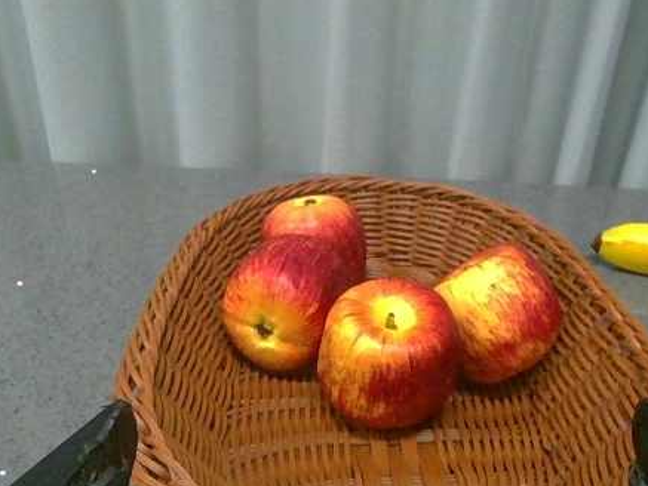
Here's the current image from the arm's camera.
> What's the distance to point 151,82 from the camera position?
It's about 26.0 inches away.
> Depth estimate for the basket at pixel 166,368, please.
It's roughly 10.1 inches from the lens.
> Find the depth of point 174,415.
I'd say 9.5 inches.
> Checking: how far is point 356,482 from my camera right now?
Its depth is about 10.2 inches.
> From where the camera is, is point 638,442 the more distant one compared to point 240,319? (Y/N)
N
